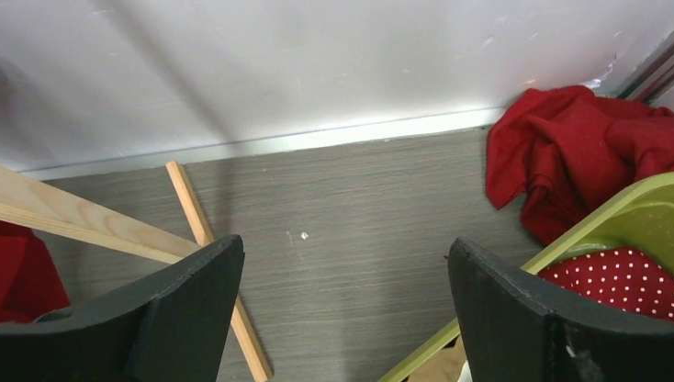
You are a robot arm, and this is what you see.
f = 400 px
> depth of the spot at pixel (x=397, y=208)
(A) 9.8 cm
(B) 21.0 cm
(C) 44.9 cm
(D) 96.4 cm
(C) 44.9 cm
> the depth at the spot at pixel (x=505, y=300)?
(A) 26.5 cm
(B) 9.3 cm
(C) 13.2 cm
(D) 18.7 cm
(B) 9.3 cm
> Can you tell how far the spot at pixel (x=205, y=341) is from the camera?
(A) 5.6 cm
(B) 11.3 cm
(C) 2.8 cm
(B) 11.3 cm
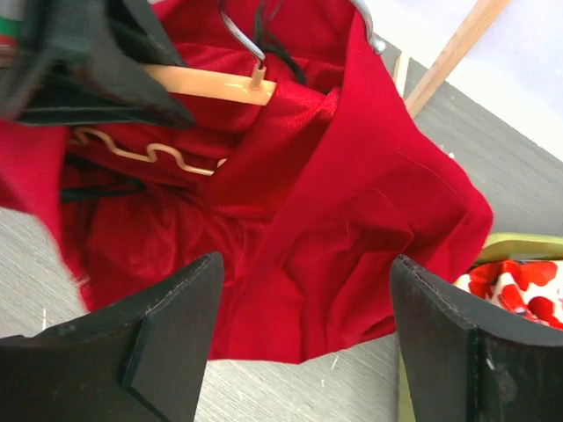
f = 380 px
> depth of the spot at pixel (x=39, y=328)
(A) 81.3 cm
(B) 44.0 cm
(B) 44.0 cm
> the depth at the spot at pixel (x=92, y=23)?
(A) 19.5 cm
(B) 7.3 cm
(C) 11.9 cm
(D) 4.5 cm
(C) 11.9 cm
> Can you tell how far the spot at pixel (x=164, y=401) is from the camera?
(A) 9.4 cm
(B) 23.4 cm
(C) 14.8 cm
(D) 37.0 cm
(A) 9.4 cm
